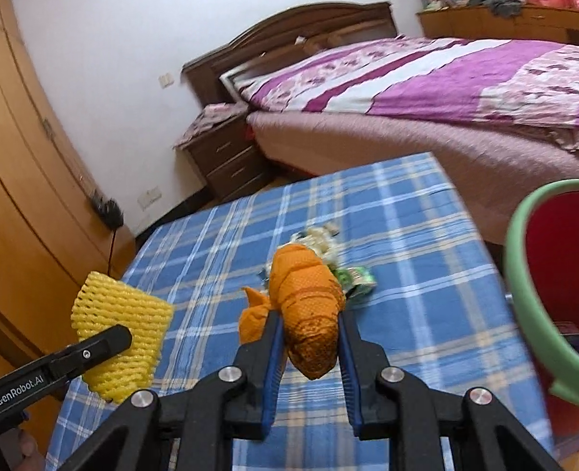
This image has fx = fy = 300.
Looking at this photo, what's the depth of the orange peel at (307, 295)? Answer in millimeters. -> Roughly 112 millimeters from the viewpoint.
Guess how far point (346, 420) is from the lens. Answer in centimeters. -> Around 18.0 centimeters.
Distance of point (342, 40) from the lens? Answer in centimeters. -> Roughly 208.4 centimeters.
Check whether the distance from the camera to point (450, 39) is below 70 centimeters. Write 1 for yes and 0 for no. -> 0
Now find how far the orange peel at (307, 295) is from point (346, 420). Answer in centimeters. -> roughly 13.4 centimeters
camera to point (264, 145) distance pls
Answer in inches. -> 68.1 inches.
